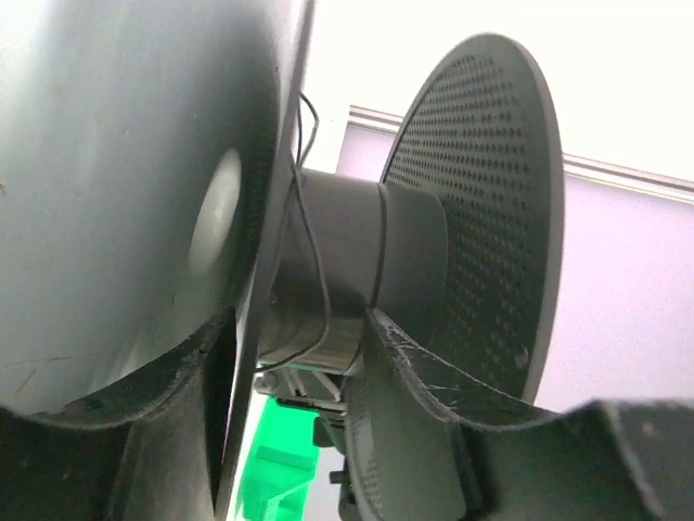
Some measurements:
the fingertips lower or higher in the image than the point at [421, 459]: higher
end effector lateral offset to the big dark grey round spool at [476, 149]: 62 millimetres to the right
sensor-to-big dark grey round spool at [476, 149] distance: 164 millimetres
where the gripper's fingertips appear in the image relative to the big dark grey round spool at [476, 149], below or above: below
